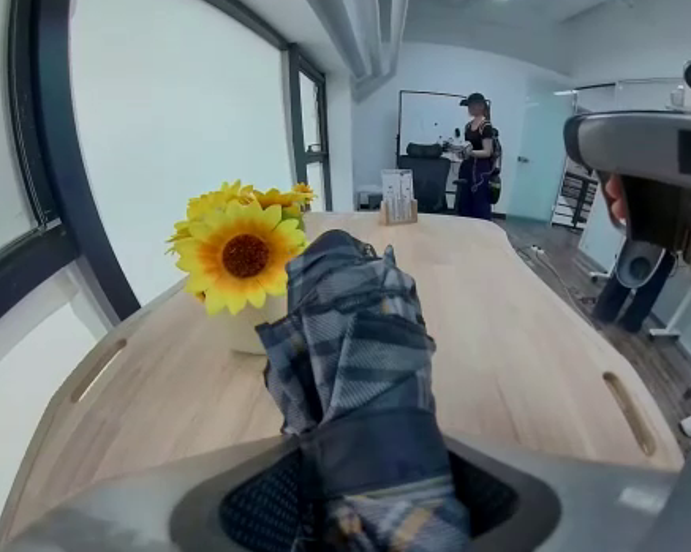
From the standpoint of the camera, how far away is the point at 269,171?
4.767 ft

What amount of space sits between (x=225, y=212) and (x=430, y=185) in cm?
219.7

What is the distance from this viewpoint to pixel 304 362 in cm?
9.7

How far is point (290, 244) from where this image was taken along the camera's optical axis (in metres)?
0.179

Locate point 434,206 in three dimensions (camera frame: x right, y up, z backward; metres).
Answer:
(0.786, 0.640, -2.057)

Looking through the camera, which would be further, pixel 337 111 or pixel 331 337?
pixel 337 111

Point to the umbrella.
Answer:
(358, 345)

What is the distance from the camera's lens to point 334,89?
6.861ft

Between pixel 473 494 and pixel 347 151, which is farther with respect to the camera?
pixel 347 151

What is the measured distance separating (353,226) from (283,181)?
124.6 cm

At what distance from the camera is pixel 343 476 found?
0.068 metres

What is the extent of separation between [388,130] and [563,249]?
2561 mm

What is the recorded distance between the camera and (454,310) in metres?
0.300

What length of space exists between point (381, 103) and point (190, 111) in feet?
8.684

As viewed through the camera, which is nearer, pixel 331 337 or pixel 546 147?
pixel 331 337

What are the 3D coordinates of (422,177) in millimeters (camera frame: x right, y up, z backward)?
(686, 899, -2053)

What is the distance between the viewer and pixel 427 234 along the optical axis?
56.9 cm

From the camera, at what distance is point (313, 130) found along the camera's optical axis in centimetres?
213.1
